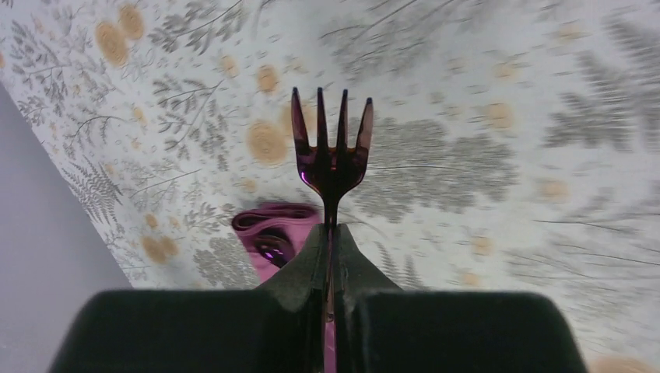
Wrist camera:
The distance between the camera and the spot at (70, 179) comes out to 0.467 m.
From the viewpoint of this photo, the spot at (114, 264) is 0.539 m away.
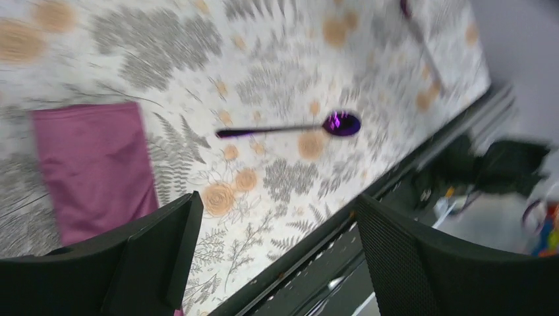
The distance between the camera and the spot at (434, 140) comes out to 0.532 m.
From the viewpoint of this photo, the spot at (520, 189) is 0.411 m away.
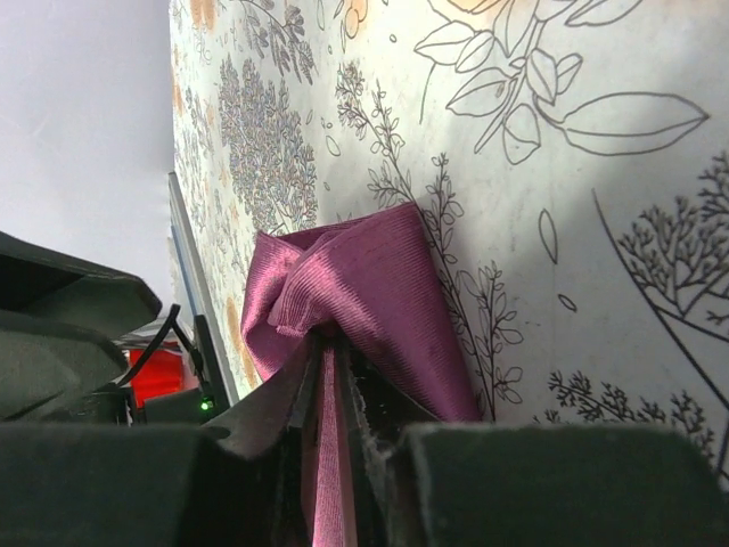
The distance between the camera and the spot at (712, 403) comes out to 0.064 m.
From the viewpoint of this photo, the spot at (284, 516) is 0.070 m away.
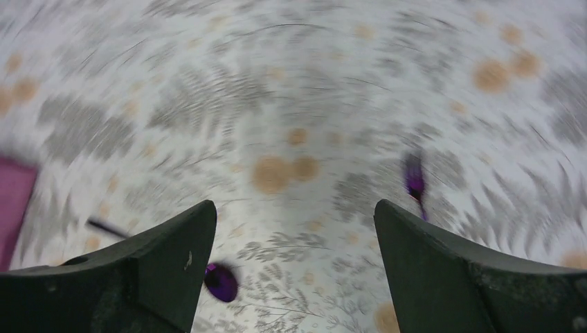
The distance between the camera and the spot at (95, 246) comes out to 0.369 m.
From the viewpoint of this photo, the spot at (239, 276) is 0.357 m away.
